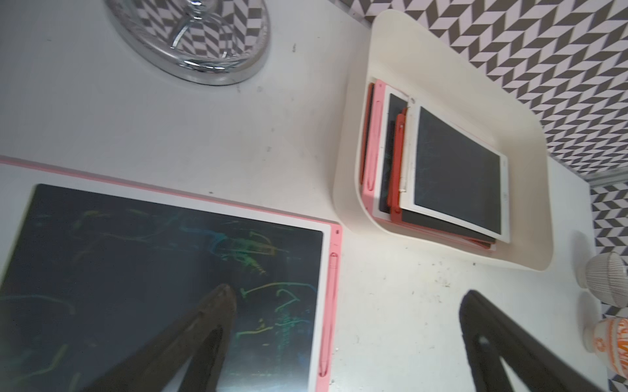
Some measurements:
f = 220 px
1. Which object lies further away from the lens, the surface at (285, 338) or the top tablet seen at (457, 170)?
The top tablet seen at (457, 170), I'd say.
2. The surface at (381, 359) to the top tablet seen at (457, 170), how far?
My estimate is 290 mm.
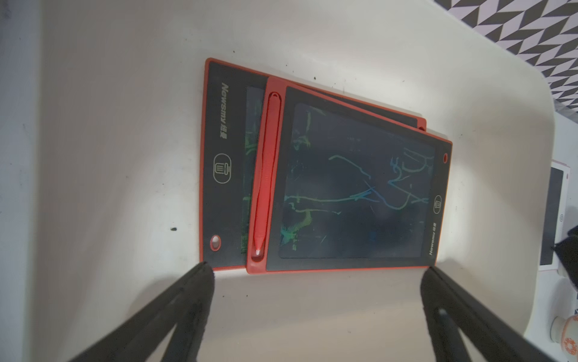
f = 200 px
3. Which object lies further away from the lens, the top tablet seen at (353, 187) or the surface at (191, 230)?
The top tablet seen at (353, 187), I'd say.
4. The surface at (251, 262) to the top tablet seen at (353, 187), how far?
My estimate is 114 mm.
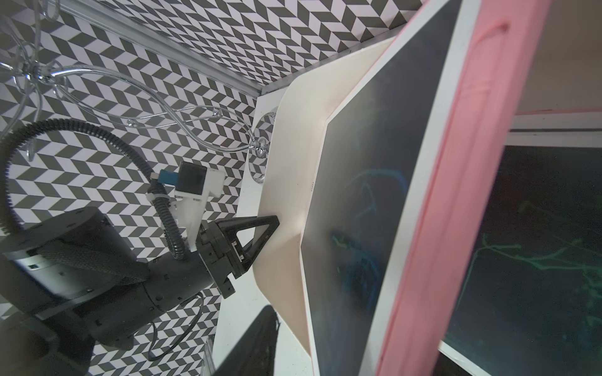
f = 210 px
5. Which object lies further away from the lens, the surface at (149, 121) or the surface at (294, 143)?
The surface at (149, 121), I'd say.
6. The surface at (497, 327) to the surface at (293, 149), how far?
My estimate is 259 mm.
